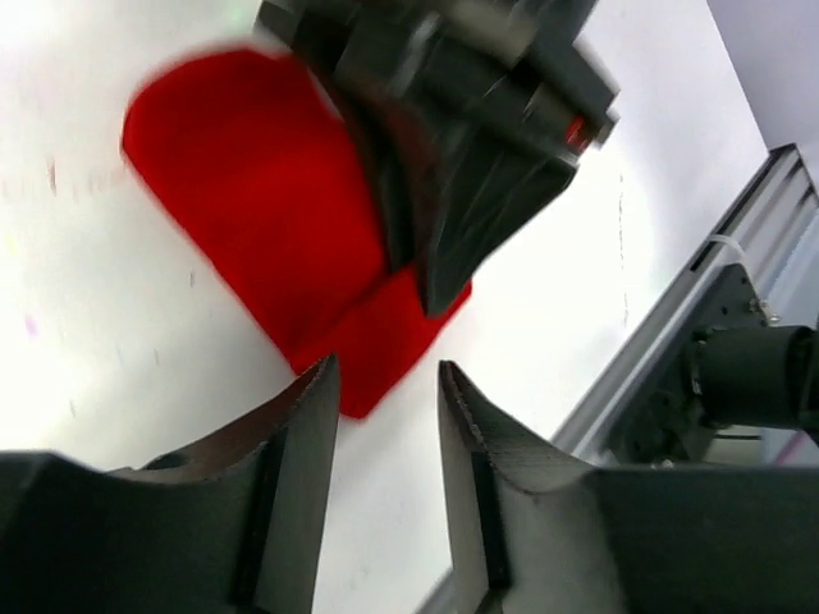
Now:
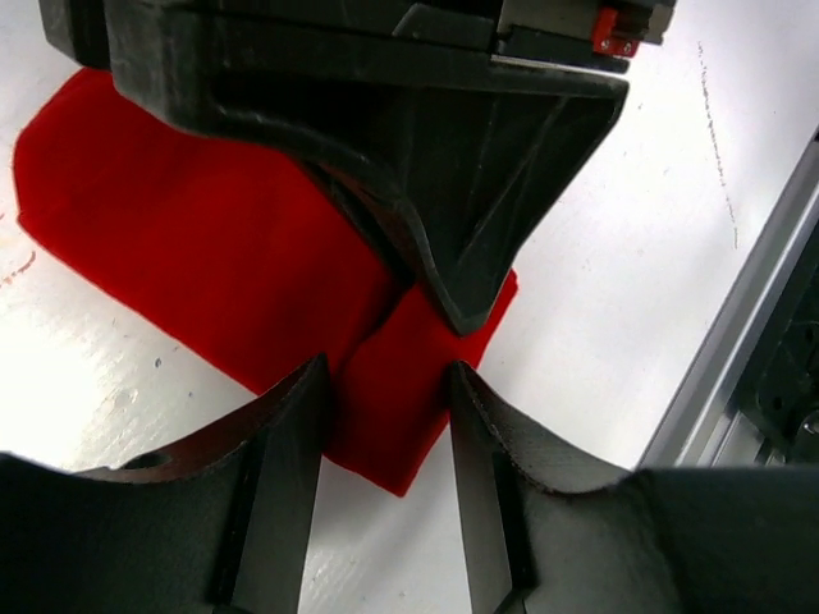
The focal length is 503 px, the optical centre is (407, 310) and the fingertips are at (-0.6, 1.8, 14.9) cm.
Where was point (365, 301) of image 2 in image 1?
[360, 275]
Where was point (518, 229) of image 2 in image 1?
[486, 248]
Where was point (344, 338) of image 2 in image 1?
[339, 298]
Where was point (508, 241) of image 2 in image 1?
[477, 254]
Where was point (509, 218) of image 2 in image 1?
[483, 237]
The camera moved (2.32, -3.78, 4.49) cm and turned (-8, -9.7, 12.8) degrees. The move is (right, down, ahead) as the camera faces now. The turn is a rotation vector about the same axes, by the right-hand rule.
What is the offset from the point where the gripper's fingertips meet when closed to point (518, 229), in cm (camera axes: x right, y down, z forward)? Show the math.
In image 1: (486, 248)
Lens distortion: small
With the camera's turn undone = (486, 248) rotated by (8, 9.7, -12.8) degrees = (554, 144)
Parallax in y = 144 - 229 = -85 px
Pixels from centre = 144 - 310 = -166 px
Depth = (focal length * move down - pixels from centre * move ahead) / parallax = (503 * (-3.78) - (-166) * 4.49) / (-85) = (-1901.34 - (-745.34)) / (-85) = -1156 / (-85) = 13.6 cm
Right of the camera = (x - centre x) * depth / focal length = (518 - 407) * 13.6 / 503 = 3.0 cm
Down from the camera = (y - centre y) * depth / focal length = (229 - 310) * 13.6 / 503 = -2.2 cm
From the fingertips = (right, down, depth) - fingertips = (3.0, -2.2, 13.6) - (-0.6, 1.8, 14.9) = (3.6, -4.0, -1.3) cm
Between the fingers? no
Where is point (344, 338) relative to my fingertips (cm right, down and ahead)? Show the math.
In image 1: (339, 298)
Lens distortion: small
With the camera's turn undone = (339, 298) rotated by (8, 9.7, -12.8) degrees = (415, 234)
Parallax in y = 234 - 338 = -104 px
Pixels from centre = 234 - 310 = -76 px
Depth = (focal length * move down - pixels from centre * move ahead) / parallax = (503 * (-3.78) - (-76) * 4.49) / (-104) = (-1901.34 - (-341.24)) / (-104) = -1560.1 / (-104) = 15.0 cm
Right of the camera = (x - centre x) * depth / focal length = (344 - 407) * 15.0 / 503 = -1.9 cm
Down from the camera = (y - centre y) * depth / focal length = (338 - 310) * 15.0 / 503 = 0.8 cm
From the fingertips = (right, down, depth) - fingertips = (-1.9, 0.8, 15.0) - (-0.6, 1.8, 14.9) = (-1.3, -1.0, 0.1) cm
Between the fingers? maybe
